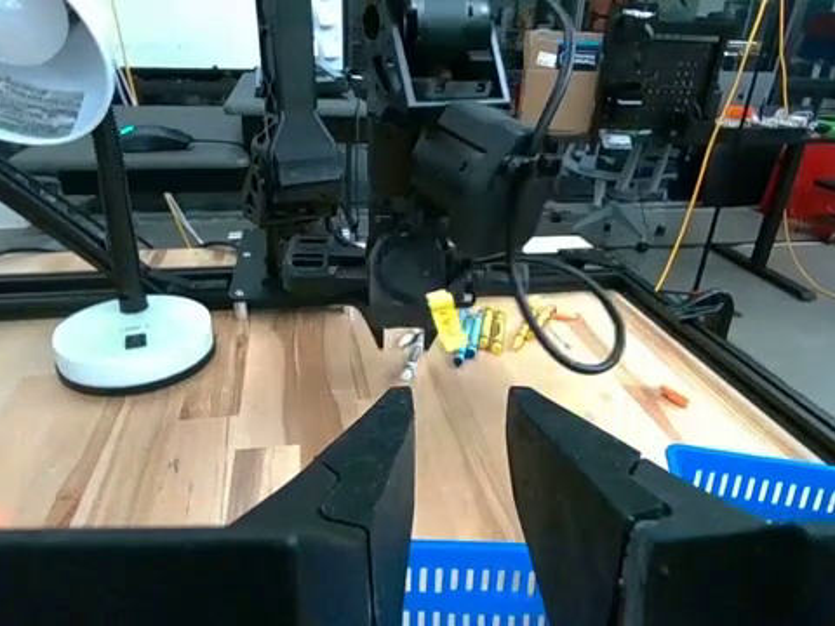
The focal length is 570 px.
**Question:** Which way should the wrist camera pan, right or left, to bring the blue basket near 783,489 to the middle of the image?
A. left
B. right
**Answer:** B

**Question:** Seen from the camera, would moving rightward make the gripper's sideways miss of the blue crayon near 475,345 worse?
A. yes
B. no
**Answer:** B

